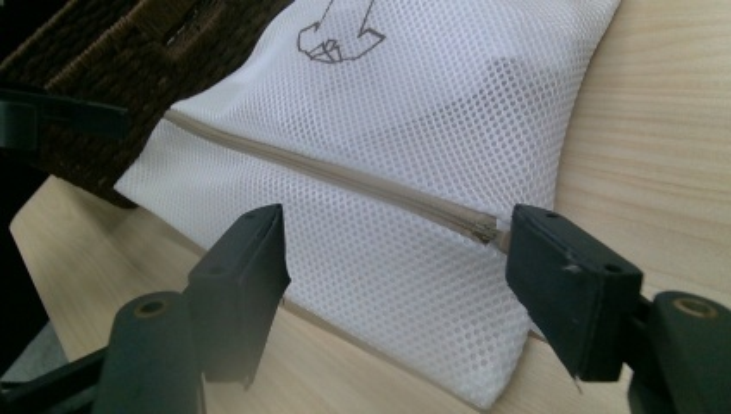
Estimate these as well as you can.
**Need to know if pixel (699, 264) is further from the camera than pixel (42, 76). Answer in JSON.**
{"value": false}

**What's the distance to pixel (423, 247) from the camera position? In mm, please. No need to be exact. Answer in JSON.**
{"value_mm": 170}

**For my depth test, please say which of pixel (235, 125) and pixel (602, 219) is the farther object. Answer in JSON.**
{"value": "pixel (235, 125)"}

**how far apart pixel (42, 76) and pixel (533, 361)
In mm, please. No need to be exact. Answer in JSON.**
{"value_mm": 607}

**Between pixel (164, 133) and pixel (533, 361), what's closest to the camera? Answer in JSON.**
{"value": "pixel (533, 361)"}

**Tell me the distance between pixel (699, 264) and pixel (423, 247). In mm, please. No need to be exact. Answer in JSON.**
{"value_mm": 106}

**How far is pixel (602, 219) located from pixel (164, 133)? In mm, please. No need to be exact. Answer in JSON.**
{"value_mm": 292}

